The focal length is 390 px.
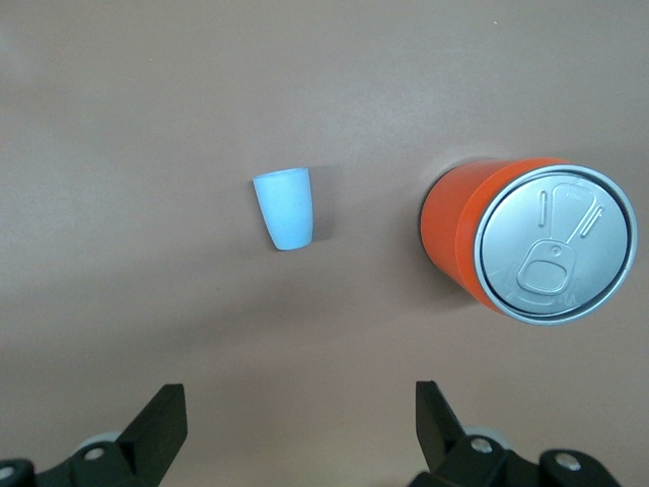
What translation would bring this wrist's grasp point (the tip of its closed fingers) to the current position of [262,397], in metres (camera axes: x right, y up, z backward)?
(-0.097, -0.192, -0.483)

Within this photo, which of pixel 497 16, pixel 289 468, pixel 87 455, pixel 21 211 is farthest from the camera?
pixel 289 468

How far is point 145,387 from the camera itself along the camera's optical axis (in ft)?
2.11

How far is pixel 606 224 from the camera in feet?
1.27

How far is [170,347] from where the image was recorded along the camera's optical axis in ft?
2.07

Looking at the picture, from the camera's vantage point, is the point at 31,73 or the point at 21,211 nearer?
the point at 31,73

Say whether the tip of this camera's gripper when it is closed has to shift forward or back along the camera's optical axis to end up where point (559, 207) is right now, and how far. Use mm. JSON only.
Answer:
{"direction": "forward", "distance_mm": 221}

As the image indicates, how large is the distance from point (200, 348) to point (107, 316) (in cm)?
15.4

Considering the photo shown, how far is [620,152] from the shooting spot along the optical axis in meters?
0.57

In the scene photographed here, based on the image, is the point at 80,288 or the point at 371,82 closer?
the point at 371,82

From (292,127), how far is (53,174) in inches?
14.24

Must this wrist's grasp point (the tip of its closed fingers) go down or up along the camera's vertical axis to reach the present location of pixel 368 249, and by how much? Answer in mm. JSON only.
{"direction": "up", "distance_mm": 54}

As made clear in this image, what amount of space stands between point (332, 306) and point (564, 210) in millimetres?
349

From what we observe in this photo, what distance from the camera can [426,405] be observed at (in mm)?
133

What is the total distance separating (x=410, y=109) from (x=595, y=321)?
1.462 feet

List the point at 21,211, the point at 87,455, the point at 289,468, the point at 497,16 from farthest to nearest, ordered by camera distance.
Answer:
the point at 289,468 → the point at 21,211 → the point at 497,16 → the point at 87,455

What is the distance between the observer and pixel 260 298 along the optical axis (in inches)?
24.14

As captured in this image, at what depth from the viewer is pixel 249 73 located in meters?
0.55

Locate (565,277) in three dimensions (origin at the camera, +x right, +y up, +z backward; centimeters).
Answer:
(24.4, -3.3, -40.0)

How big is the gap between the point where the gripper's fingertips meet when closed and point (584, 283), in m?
0.36

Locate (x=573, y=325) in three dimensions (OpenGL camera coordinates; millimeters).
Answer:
(393, -128, -621)

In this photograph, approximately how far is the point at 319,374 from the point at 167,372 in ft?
0.82

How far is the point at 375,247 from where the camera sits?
59.6cm

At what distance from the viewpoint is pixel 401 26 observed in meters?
0.53

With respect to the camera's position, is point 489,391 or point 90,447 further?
point 489,391

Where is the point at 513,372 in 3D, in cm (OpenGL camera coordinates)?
(30.5, -20.9, -63.7)

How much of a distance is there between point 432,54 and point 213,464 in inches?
29.16
